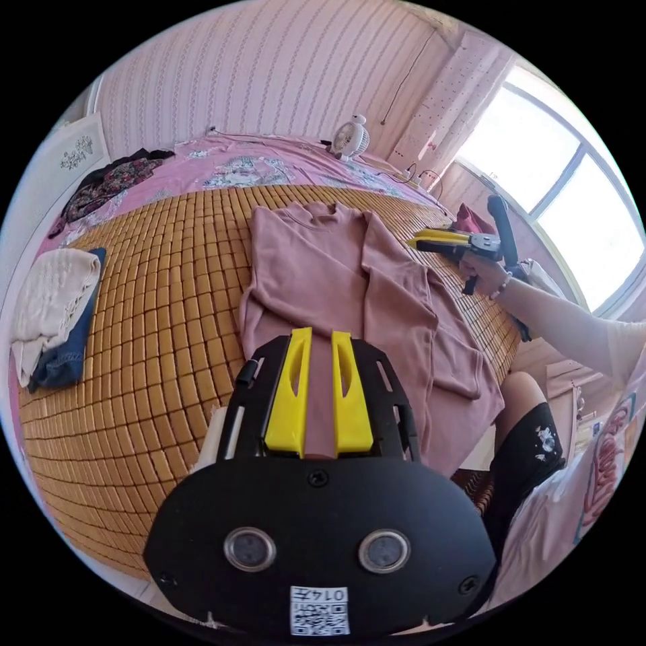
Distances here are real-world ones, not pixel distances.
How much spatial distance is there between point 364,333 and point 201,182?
0.790 meters

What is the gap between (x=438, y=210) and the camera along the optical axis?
3.461 feet

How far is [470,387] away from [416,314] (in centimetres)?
22.5

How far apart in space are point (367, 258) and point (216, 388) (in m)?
0.442

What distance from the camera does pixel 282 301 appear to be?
0.321 meters

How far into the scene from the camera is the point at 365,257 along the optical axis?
46.4cm

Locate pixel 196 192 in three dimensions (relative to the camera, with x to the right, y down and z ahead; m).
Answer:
(-0.437, -0.463, 0.442)

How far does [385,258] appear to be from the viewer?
0.495 m

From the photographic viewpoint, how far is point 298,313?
1.049 feet

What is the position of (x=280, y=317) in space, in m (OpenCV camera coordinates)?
(-0.079, -0.022, 0.317)

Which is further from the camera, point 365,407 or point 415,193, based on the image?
point 415,193

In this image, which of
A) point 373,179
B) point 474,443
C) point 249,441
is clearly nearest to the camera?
point 249,441

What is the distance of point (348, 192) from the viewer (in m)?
0.685

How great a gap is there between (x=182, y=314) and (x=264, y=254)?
19.1 centimetres

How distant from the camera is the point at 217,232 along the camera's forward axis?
0.375 metres

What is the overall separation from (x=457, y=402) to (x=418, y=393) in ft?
0.409

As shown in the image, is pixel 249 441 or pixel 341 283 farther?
pixel 341 283

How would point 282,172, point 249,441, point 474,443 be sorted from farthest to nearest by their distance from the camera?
1. point 282,172
2. point 474,443
3. point 249,441

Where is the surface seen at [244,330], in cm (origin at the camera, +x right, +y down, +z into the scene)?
(-13.0, 0.1, 28.5)

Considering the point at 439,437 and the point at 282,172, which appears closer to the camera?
the point at 439,437

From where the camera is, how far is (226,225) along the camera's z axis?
15.62 inches

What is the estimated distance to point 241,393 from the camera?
76mm

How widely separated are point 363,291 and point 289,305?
0.171 metres
